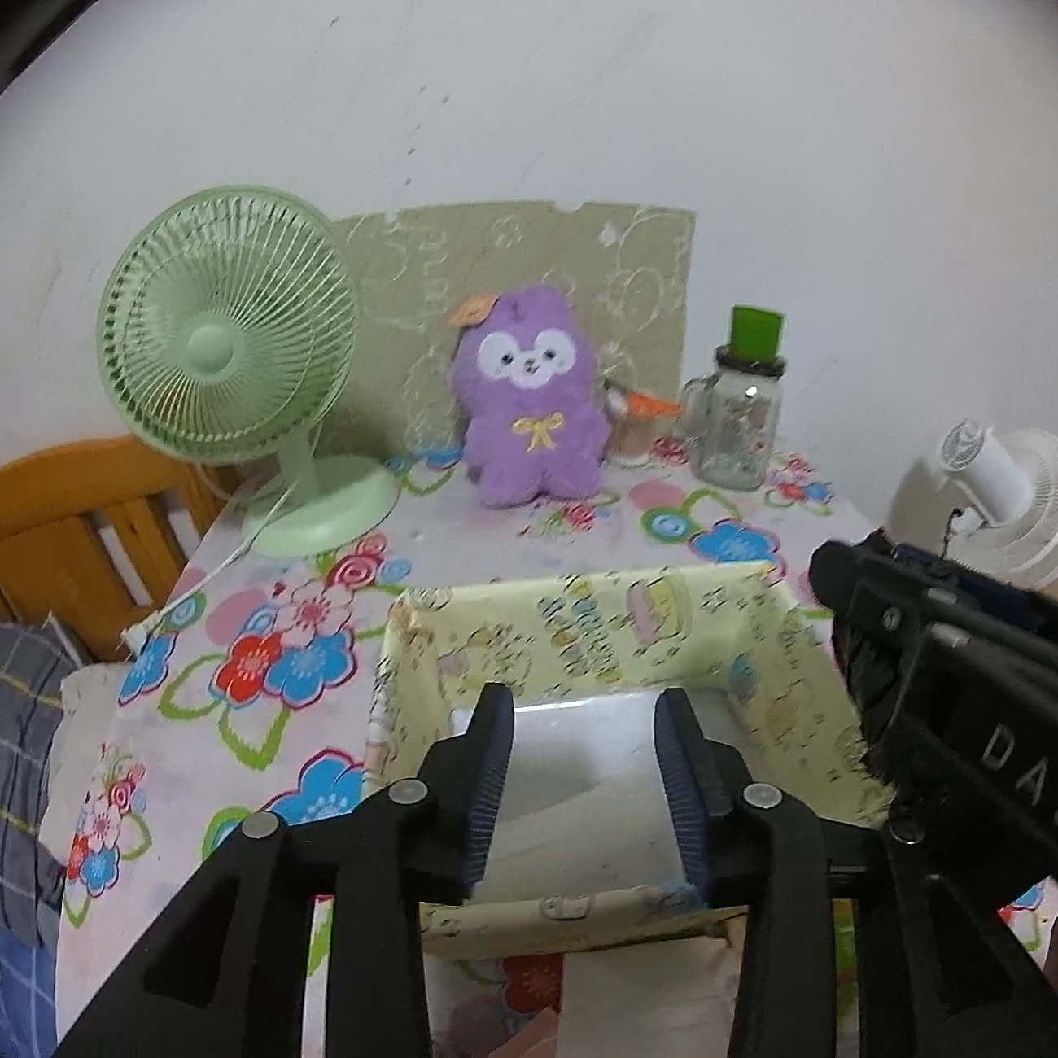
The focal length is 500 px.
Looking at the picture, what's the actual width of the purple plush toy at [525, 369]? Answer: 4.8 inches.
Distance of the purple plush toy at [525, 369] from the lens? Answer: 16.9 inches.
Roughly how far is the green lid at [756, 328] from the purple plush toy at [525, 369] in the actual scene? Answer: 8.6 inches.
